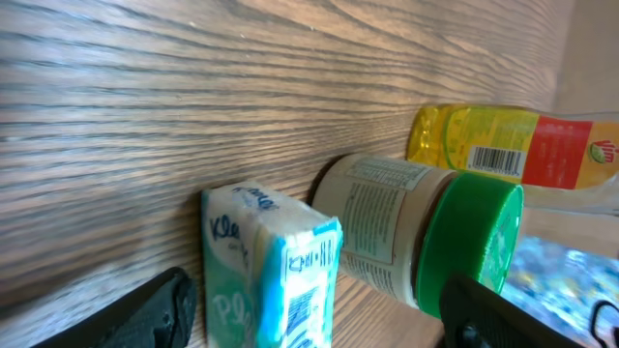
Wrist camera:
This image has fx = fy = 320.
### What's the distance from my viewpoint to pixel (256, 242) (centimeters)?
About 8.7 cm.

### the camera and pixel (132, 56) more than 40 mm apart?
Yes.

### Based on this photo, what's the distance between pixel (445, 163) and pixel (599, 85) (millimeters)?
About 777 mm.

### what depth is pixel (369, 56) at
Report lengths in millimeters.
About 179 mm.

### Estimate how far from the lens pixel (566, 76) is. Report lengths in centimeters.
About 74.5 cm.

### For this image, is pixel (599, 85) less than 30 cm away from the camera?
No.

